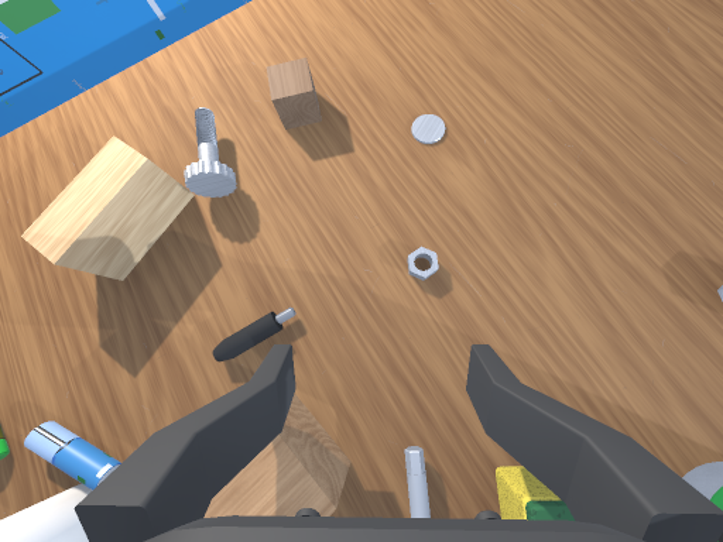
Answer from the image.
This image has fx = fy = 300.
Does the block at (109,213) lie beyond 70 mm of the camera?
yes
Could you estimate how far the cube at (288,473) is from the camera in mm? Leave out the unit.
116
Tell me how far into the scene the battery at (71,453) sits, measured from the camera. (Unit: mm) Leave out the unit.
157
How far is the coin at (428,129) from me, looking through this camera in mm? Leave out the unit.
198
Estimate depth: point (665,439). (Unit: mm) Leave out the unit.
148
